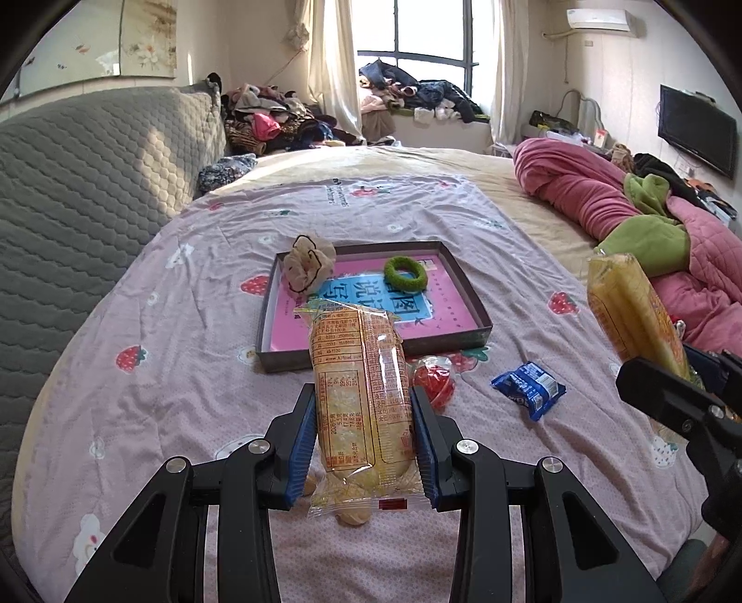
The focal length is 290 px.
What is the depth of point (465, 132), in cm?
234.9
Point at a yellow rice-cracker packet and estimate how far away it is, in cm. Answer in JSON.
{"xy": [356, 343], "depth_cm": 12.1}
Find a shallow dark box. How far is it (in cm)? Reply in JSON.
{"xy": [469, 297], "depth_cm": 41.5}
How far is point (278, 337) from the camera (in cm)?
37.5
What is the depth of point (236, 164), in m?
1.084
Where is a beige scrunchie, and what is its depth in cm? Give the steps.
Position in the image: (307, 266)
Opposite edges: (291, 296), (324, 239)
Size in pixels = sqrt((324 - 291)**2 + (296 - 239)**2) = 66 px
Actual size ~ 10.7 cm
Distance = focal length * actual size / size in pixels = 290 * 10.7 / 66 = 47.0 cm
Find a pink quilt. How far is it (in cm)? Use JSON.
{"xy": [593, 194], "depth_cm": 57.8}
